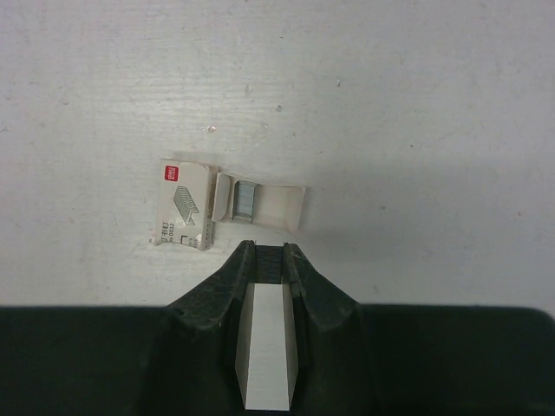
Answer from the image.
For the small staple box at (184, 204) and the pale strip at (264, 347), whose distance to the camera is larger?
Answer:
the pale strip
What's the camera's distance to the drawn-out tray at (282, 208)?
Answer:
209 millimetres
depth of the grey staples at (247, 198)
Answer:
210 millimetres
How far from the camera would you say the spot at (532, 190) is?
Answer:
211 millimetres
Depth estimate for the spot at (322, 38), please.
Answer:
199 millimetres
